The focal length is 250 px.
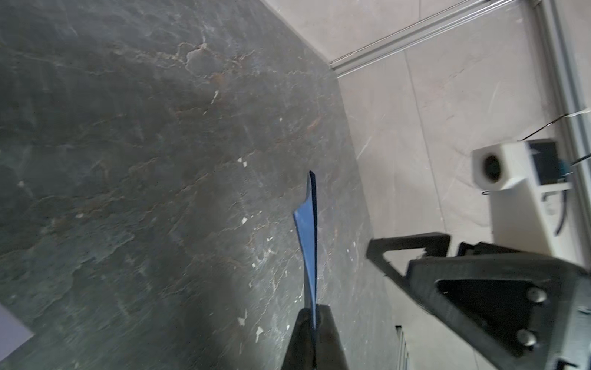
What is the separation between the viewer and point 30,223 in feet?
0.377

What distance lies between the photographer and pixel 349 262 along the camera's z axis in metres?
0.443

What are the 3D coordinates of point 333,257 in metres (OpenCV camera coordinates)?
(0.061, 0.105, 0.385)

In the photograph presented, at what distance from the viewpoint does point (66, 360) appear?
0.115 meters

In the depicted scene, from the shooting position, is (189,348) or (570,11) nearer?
(189,348)

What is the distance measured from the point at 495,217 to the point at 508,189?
2.2 cm

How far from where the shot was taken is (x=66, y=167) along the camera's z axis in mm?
129

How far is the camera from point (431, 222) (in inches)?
25.52

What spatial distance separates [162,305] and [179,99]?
0.133m

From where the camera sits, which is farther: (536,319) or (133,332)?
(133,332)

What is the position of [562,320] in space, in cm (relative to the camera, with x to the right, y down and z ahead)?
(12.5, 5.9, 10.7)

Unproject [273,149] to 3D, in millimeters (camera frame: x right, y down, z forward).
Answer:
(-24, -40, 298)

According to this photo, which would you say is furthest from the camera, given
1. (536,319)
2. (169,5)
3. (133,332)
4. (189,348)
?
(169,5)

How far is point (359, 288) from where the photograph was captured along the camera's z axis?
464 millimetres

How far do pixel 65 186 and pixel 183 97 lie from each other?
99 mm

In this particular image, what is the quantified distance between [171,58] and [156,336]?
0.177m

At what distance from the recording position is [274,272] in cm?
25.1

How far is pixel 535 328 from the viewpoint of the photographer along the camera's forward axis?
11.3 cm

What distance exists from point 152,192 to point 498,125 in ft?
2.333

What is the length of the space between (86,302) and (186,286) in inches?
2.08

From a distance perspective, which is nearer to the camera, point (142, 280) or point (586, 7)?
point (142, 280)

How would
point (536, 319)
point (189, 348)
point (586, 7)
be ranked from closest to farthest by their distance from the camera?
point (536, 319), point (189, 348), point (586, 7)

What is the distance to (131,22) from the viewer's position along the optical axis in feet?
0.569
